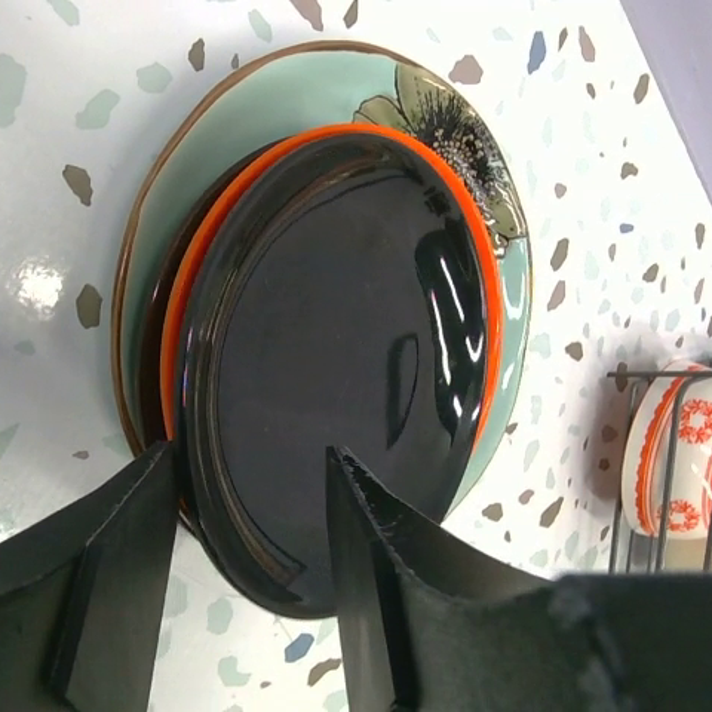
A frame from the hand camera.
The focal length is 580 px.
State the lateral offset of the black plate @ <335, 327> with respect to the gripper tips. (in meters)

0.025 m to the right

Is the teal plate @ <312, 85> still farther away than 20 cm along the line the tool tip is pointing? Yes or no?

No

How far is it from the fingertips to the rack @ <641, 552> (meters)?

0.393 m

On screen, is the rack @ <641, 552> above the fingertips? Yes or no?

No

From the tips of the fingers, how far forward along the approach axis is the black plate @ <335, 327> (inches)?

2.1 in

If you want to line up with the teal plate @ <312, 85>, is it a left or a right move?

Right

